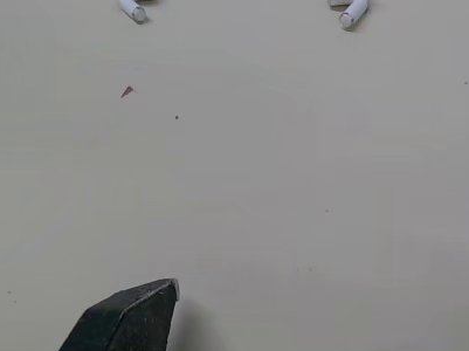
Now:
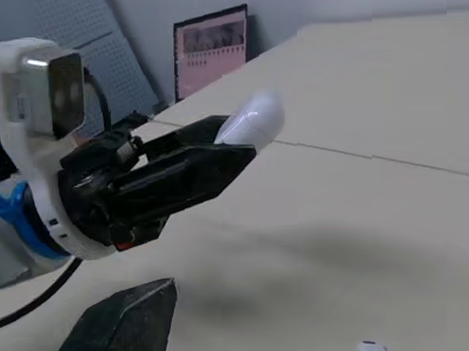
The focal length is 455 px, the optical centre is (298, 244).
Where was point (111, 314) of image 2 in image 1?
on the gripper
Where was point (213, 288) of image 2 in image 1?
out of view
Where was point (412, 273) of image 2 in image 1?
out of view
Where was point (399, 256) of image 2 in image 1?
out of view
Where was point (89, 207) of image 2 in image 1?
out of view
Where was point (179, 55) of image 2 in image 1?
out of view
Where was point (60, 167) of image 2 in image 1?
out of view
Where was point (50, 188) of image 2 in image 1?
out of view
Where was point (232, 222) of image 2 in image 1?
out of view
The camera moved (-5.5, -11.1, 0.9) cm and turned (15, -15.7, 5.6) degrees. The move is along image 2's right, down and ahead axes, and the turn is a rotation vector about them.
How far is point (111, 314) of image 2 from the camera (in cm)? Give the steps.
Match in image 1: it moves with the camera, so can't triangulate
Depth ≈ 7.6 cm
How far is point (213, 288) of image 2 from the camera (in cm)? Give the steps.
Match in image 1: out of view, so can't triangulate
Depth ≈ 33.5 cm
